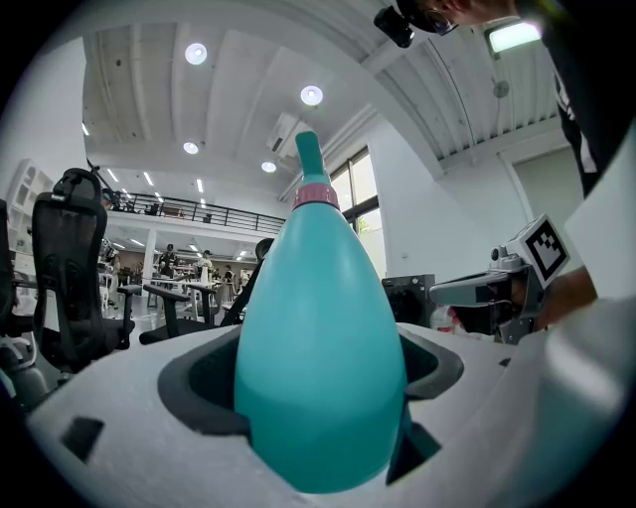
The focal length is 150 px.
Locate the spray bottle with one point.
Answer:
(320, 358)

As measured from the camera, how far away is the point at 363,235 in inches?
119.59

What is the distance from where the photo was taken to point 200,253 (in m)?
5.28

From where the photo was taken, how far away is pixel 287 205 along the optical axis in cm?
599.8
